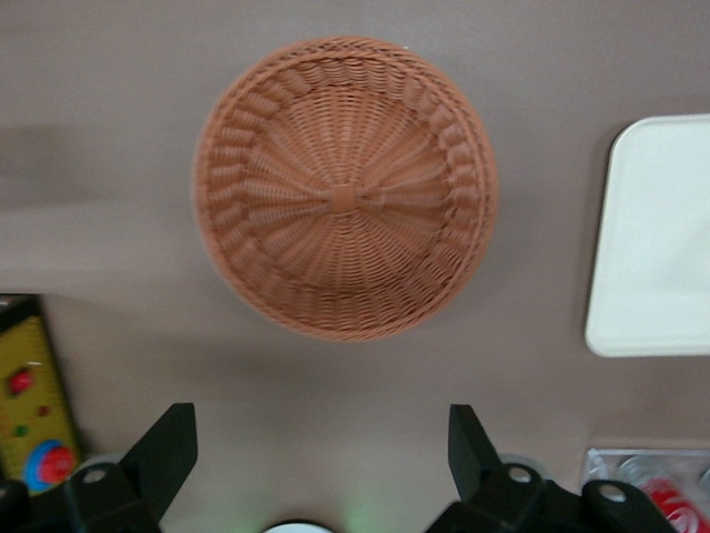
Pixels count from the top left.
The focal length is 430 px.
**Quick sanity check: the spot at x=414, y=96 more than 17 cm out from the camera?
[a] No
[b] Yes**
b

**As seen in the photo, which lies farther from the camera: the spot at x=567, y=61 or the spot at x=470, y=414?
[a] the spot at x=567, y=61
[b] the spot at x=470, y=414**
a

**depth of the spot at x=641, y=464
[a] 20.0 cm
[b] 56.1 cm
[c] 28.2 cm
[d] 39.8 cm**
b

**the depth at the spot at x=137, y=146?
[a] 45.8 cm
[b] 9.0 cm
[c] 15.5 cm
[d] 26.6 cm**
a

